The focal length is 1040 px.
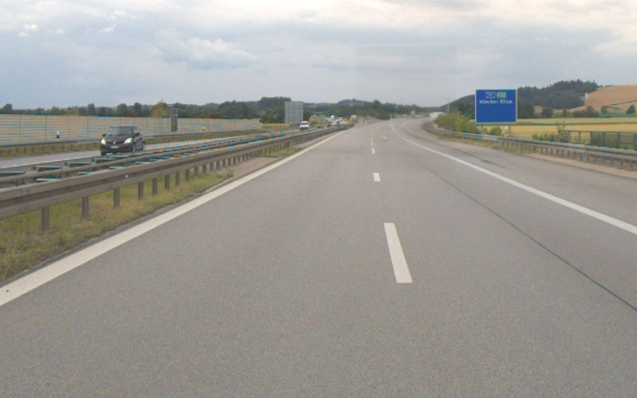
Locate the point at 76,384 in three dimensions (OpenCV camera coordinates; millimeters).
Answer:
(-1408, 1023, 6207)

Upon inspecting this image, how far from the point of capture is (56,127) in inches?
2742

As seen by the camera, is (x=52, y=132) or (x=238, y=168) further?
(x=52, y=132)

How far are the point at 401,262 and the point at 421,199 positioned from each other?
987cm

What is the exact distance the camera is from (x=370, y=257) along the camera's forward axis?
12.0 m

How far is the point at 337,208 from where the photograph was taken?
62.5ft

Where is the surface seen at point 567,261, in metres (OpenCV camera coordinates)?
(2.86, 0.68, 11.86)

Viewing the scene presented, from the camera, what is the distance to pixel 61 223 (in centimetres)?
1539

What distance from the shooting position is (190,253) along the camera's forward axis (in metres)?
12.3

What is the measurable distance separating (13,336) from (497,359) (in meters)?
3.41

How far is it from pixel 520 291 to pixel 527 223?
6.93 m

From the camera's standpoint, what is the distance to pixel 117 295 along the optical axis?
9.34 meters

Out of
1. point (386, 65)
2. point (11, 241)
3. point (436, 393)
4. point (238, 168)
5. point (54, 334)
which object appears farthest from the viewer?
point (386, 65)

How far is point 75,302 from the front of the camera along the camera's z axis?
895 cm

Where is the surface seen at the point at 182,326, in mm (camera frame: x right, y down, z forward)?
(-1010, 903, 7879)

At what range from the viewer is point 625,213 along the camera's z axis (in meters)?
18.5

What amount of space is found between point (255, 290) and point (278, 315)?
4.15 feet

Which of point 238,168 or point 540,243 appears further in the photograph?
point 238,168

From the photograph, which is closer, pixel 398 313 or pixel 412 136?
pixel 398 313

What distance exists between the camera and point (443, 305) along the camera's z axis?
8914mm

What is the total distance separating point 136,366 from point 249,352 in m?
0.78

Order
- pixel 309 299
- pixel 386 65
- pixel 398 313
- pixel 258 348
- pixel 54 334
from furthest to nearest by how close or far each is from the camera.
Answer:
1. pixel 386 65
2. pixel 309 299
3. pixel 398 313
4. pixel 54 334
5. pixel 258 348

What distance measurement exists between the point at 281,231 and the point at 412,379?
8.59 metres
